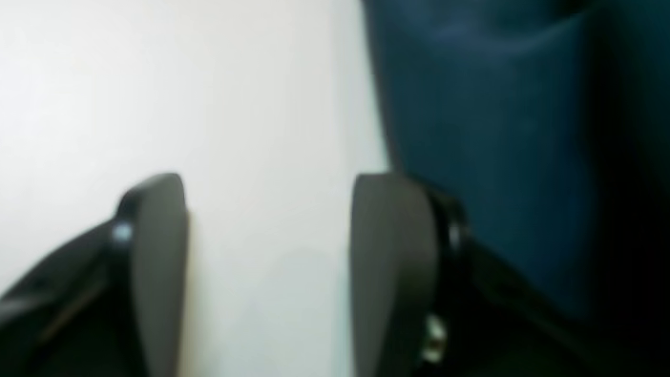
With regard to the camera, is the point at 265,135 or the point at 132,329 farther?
the point at 265,135

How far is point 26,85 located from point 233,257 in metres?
0.067

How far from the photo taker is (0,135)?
0.118m

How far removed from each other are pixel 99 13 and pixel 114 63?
0.015m

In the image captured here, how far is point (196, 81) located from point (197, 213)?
0.036 meters

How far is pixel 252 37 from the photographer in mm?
143

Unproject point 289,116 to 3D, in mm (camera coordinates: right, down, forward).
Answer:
(-12, -19, 139)

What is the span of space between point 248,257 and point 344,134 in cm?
4.2

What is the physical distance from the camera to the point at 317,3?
0.152 metres

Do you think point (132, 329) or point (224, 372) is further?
point (224, 372)

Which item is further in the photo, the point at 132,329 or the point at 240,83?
the point at 240,83

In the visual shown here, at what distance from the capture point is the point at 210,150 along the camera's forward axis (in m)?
0.130

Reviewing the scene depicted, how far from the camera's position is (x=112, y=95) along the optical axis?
12.8cm

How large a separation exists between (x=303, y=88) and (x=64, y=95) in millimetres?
61

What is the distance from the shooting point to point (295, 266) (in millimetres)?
126

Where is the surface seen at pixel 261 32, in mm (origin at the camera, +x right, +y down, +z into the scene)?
(-21, -42, 144)

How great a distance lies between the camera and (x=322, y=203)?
13.3cm

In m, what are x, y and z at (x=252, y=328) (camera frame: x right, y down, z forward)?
(-0.020, 0.033, 0.118)

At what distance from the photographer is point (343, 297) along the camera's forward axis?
12.6 centimetres

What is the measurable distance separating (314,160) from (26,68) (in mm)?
76

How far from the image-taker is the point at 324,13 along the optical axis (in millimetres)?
151
